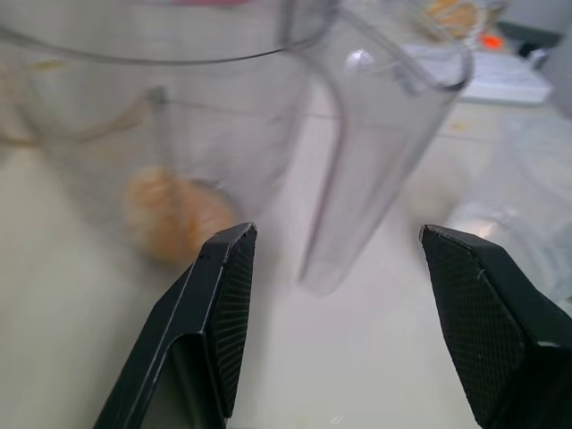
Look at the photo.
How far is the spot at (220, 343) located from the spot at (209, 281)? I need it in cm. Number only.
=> 1.2
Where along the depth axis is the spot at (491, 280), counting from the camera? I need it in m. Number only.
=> 0.067
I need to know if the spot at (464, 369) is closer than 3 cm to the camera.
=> No.
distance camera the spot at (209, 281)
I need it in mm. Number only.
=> 67
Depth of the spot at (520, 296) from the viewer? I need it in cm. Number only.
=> 6.2
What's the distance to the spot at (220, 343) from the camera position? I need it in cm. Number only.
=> 6.4
